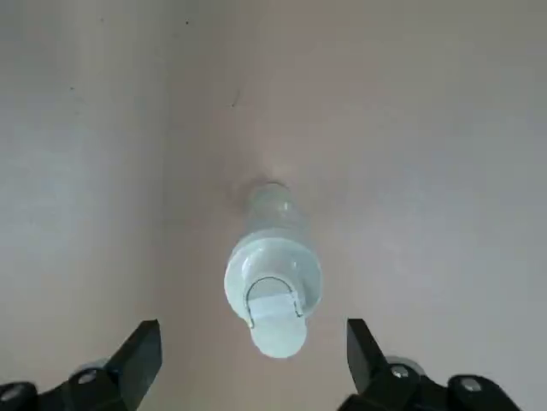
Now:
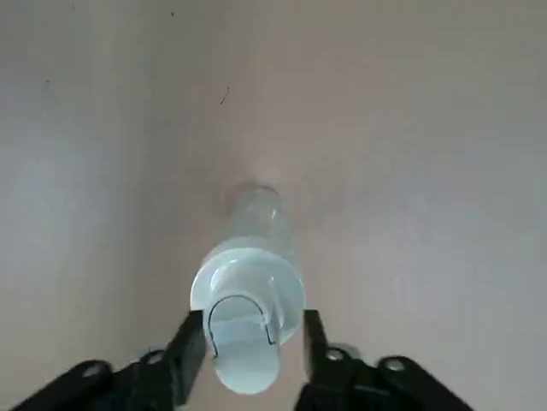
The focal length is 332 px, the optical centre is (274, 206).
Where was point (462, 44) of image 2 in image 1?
[456, 45]
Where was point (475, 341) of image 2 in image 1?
[473, 320]
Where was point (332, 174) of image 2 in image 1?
[336, 169]
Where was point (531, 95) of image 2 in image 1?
[521, 90]
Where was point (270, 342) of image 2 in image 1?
[298, 315]
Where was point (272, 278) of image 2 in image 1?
[294, 263]
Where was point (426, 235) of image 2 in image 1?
[425, 223]
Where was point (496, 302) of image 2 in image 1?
[491, 284]
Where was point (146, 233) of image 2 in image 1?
[165, 228]
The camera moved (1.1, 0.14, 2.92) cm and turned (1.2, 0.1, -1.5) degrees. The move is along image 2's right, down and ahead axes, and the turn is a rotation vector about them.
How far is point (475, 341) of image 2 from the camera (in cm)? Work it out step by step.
In image 1: (473, 320)
Lens distortion: small
With the camera's turn undone = (473, 320) rotated by (-1.2, -0.1, 1.5) degrees = (471, 333)
Parallax in y = 333 - 341 = -8 px, too small to triangulate
Depth by eye ≈ 42.0 cm
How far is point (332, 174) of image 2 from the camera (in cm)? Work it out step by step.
In image 1: (336, 169)
Lens distortion: small
With the camera's turn undone = (336, 169) rotated by (-1.2, -0.1, 1.5) degrees = (336, 178)
Parallax in x = 336 - 332 = 4 px, too small to triangulate
Depth by eye ≈ 37.7 cm
